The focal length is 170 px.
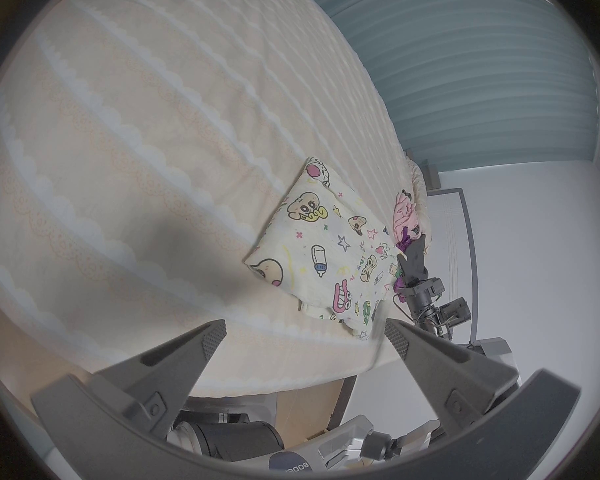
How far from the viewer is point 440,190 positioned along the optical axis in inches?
52.37

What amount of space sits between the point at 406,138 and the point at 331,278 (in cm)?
180.6

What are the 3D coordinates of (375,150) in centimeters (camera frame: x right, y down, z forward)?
(26.4, -31.5, 52.8)

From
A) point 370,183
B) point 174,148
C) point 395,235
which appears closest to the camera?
point 174,148

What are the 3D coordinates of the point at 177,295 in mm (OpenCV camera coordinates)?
(-100, 45, 118)

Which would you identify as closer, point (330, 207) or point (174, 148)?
point (174, 148)

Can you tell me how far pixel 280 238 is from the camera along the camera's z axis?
0.163 m

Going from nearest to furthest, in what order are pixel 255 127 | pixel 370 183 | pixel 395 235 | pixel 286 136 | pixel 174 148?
1. pixel 174 148
2. pixel 255 127
3. pixel 286 136
4. pixel 370 183
5. pixel 395 235

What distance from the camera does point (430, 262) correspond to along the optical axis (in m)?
1.142

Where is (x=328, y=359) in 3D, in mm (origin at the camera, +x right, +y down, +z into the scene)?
(49, 211, 262)

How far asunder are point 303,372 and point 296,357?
0.040 m

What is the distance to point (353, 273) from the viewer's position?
0.241m

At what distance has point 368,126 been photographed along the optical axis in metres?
0.514

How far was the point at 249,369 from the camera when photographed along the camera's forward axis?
0.157 m

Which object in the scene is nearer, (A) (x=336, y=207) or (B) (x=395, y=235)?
(A) (x=336, y=207)

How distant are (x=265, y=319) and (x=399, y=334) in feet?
0.464

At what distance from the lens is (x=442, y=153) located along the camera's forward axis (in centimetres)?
127.3

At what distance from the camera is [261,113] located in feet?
0.620

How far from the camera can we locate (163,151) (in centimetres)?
11.2

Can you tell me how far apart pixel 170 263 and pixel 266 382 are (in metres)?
0.179

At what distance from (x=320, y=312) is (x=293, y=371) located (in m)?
0.096

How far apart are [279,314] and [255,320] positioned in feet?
0.110

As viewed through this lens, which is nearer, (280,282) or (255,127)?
(280,282)
